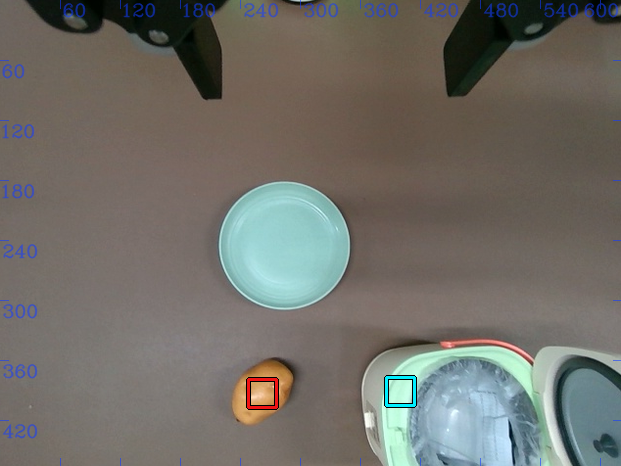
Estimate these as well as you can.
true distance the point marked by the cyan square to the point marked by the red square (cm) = 19.0
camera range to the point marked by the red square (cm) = 49.5
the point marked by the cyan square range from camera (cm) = 39.8
